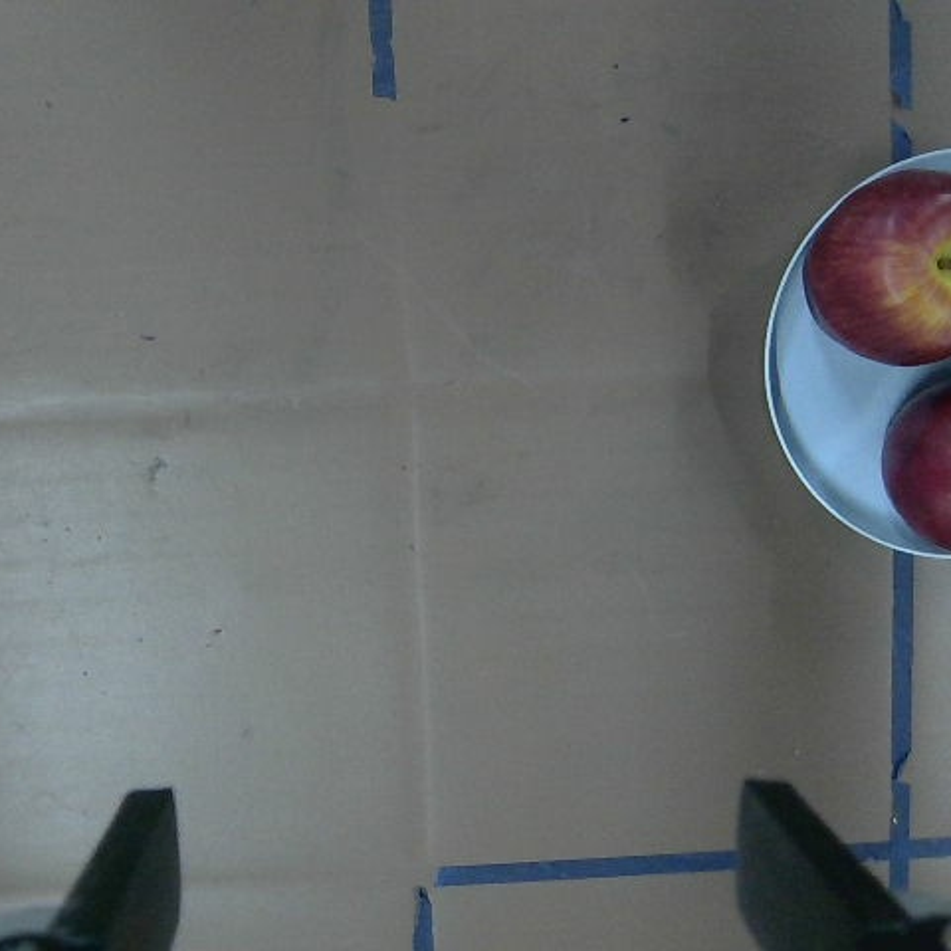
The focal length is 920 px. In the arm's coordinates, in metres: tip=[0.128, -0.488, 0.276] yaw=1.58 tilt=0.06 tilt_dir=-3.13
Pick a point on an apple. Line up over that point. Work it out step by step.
Apple: pixel (910, 262)
Going straight down, the gripper lands at: (413, 578)
Gap right in the picture ≈ 0.192 m
Gap up in the picture ≈ 0.131 m
Picture right, in the arm's axes = (cos(yaw), sin(yaw)) = (cos(1.58), sin(1.58)) = (-0.009, 1.000)
Picture up, in the arm's axes = (-sin(yaw), cos(yaw)) = (-1.000, -0.009)
Move = gap right × picture right + gap up × picture up = 0.192 × (-0.009, 1.000) + 0.131 × (-1.000, -0.009) = (-0.133, 0.191) m
New position = tip + move = (0.128, -0.488) + (-0.133, 0.191) = (-0.005, -0.297) m
Length of the move = √((-0.133)² + 0.191²) = 0.233 m
Lined up before the move (within 0.02 m)? 0.233 ≥ 0.02, so no
